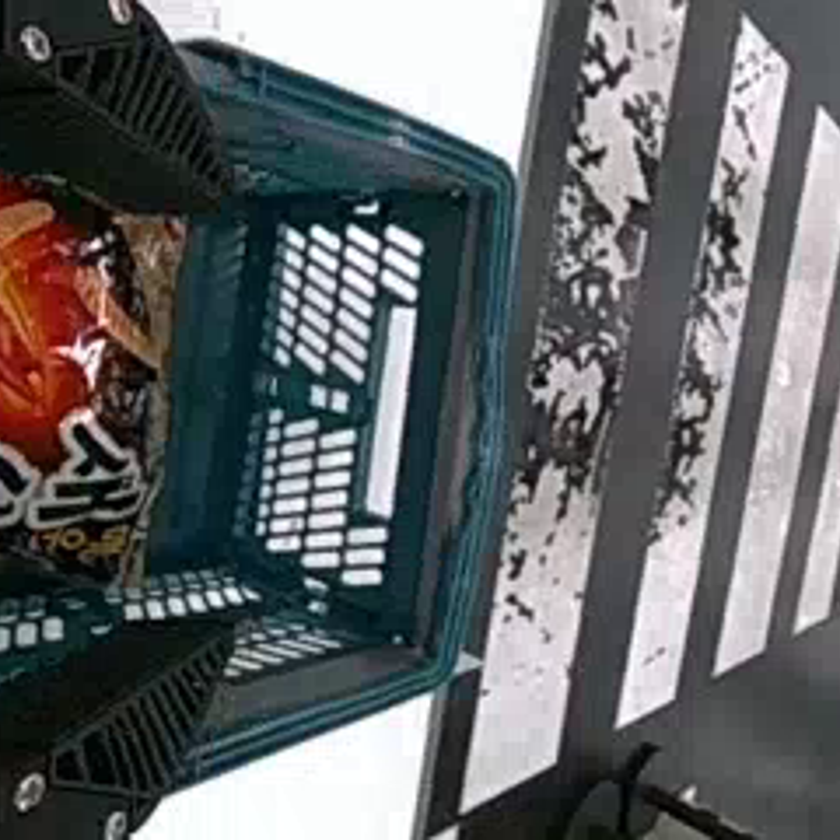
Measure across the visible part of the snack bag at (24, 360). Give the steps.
Actual size ≈ 13.7 cm
Edges: (21, 564), (28, 179)
Size in the image = √((28 − 21)² + (564 − 179)²) = 385 px
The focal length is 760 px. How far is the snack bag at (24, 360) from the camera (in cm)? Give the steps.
Depth = focal length × actual size / size in the image = 760 × 13.7 / 385 = 27.0 cm
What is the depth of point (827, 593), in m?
4.025
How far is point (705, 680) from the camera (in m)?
2.939
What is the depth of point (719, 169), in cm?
231.0
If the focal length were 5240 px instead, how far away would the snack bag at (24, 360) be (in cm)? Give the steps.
Depth = focal length × actual size / size in the image = 5240 × 13.7 / 385 = 186.5 cm
